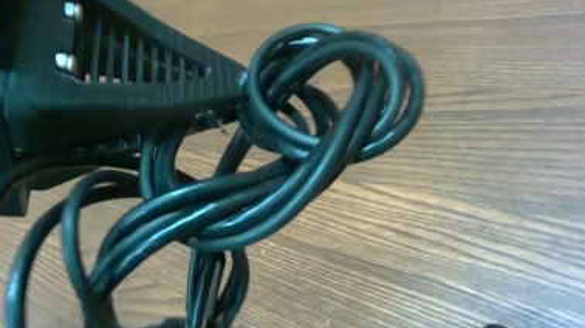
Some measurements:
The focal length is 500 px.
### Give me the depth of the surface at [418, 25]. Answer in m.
That's 0.573 m.

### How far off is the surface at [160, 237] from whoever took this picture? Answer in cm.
Roughly 12.9 cm from the viewpoint.

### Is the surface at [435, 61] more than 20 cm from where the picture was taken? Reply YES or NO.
YES

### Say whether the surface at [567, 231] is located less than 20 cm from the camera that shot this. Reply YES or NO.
NO

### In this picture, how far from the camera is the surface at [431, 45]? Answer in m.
That's 0.547 m.

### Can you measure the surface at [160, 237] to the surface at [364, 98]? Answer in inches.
Roughly 2.7 in.

